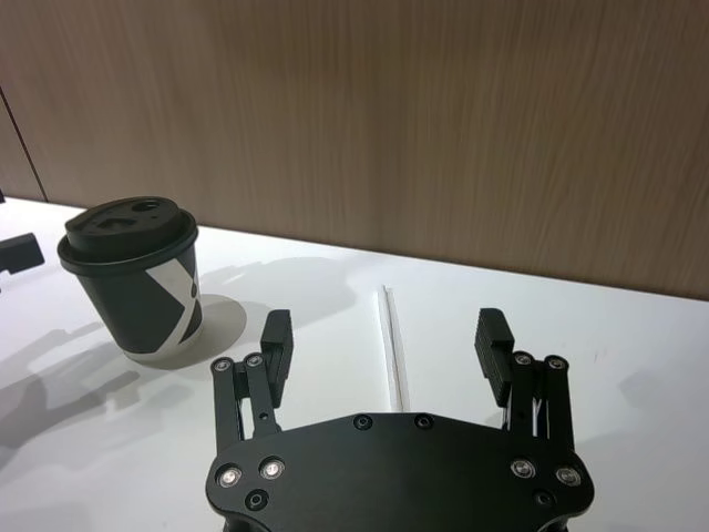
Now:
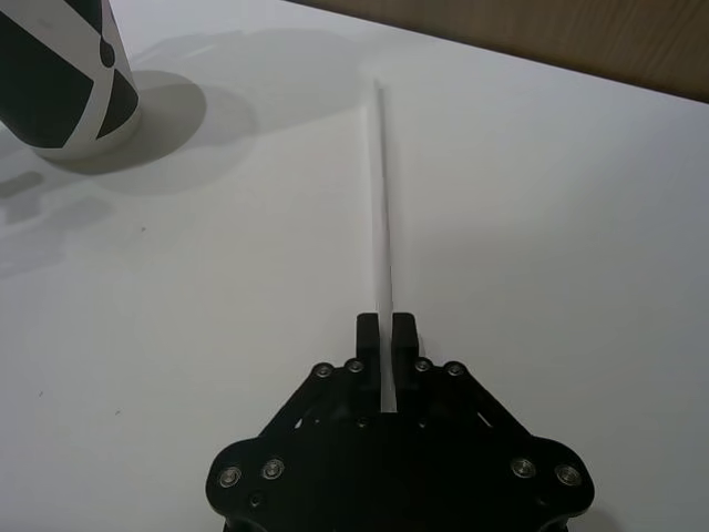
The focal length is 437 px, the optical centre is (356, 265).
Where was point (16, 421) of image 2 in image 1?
out of view
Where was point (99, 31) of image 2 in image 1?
[192, 278]
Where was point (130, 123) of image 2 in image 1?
[197, 331]
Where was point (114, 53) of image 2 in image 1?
[196, 289]
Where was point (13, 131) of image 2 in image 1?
[124, 344]
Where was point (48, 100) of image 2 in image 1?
[157, 322]
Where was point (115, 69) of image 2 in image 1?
[196, 298]
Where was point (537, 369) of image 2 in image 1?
hidden
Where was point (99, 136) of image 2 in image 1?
[180, 342]
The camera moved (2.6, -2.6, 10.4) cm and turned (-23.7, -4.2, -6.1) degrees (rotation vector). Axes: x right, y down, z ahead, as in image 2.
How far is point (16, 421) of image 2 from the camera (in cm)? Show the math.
In image 1: out of view, so can't triangulate
Depth by eye ≈ 16.0 cm
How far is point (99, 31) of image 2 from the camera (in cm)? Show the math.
In image 1: (192, 278)
Lens distortion: small
With the camera's turn undone = (192, 278) rotated by (23.7, 4.2, 6.1) degrees = (225, 73)
Shift in x = 225 − 99 = 126 px
Pixels from centre = 225 − 356 = -131 px
Depth = (focal length × move right − pixels from centre × move ahead) / shift = (437 × 2.6 − (-131) × 10.4) / 126 = (1136.2 − (-1362.4)) / 126 = 2498.6 / 126 = 19.8 cm
